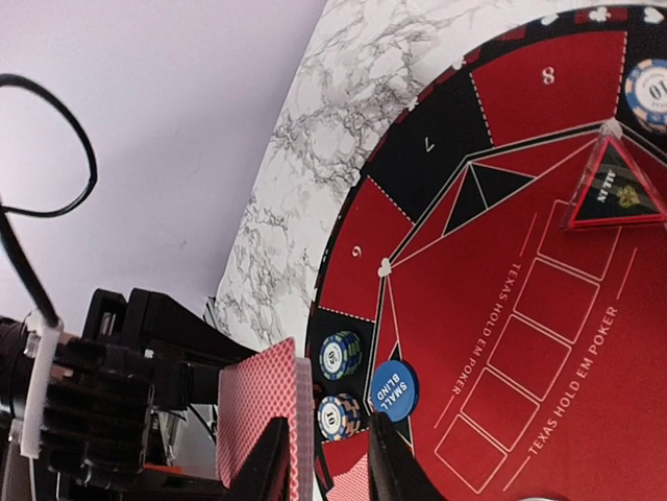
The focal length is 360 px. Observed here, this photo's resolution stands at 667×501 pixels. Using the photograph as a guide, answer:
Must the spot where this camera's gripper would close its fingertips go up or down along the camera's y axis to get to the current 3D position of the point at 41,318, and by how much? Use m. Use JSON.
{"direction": "up", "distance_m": 0.032}

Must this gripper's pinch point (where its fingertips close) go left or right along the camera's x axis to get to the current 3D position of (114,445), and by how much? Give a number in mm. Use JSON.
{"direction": "left", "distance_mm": 46}

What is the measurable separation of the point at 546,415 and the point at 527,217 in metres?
0.12

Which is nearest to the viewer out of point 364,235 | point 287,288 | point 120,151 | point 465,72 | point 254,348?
point 465,72

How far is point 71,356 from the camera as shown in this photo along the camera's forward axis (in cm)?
7.3

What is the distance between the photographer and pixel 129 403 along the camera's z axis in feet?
0.22

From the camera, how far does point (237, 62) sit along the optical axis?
21.61 inches

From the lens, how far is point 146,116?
0.52 meters

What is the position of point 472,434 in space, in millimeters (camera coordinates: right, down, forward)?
(94, 119, 196)

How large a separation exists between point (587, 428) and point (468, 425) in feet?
0.26

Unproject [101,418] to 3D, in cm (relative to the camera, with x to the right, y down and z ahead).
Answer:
(-4.8, 3.6, 6.1)

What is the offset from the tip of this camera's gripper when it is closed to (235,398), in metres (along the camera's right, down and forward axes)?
(-0.043, 0.018, 0.060)

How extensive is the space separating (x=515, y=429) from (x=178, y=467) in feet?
2.73

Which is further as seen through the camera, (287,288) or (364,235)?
(287,288)

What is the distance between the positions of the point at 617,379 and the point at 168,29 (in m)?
0.68

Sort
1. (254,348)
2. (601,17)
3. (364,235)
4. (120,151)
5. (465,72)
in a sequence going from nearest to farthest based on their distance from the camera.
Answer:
(601,17) → (465,72) → (364,235) → (254,348) → (120,151)

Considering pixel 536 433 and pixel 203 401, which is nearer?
pixel 536 433

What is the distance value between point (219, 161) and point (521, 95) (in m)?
0.52

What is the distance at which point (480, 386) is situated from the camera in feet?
0.66

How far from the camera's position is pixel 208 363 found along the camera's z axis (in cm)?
17.2

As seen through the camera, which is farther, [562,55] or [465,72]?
[465,72]

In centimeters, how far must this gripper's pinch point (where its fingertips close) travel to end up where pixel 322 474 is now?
26.8

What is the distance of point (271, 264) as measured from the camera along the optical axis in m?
0.49

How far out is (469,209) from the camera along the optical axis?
24.0 centimetres

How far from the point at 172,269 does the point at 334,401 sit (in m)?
0.48

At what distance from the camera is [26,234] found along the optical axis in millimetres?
494

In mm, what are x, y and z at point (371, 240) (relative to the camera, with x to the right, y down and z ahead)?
(42, -6, 323)
